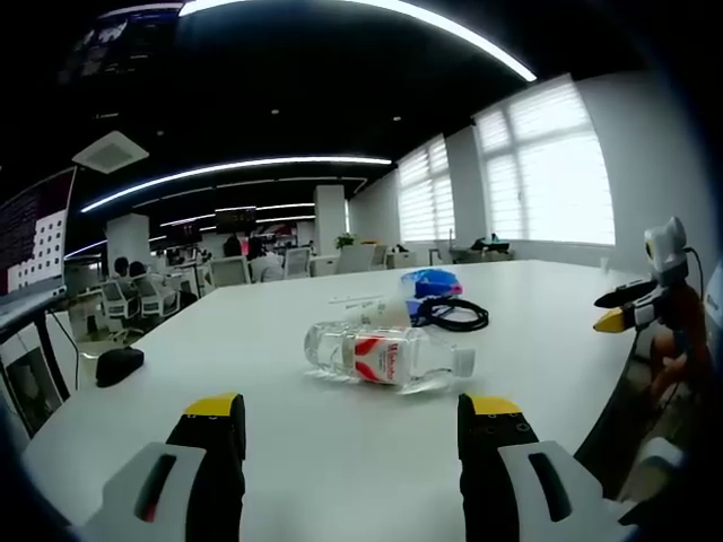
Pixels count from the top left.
From the camera's viewpoint, the closer of the surface at 297,400 and the surface at 172,190 is the surface at 297,400.
Comparing the surface at 477,282 with the surface at 490,436, the nearer to the camera is the surface at 490,436.
The estimated depth of the surface at 543,361 from the camera is 22 cm.
Looking through the camera, the surface at 306,390 is about 23 cm away.
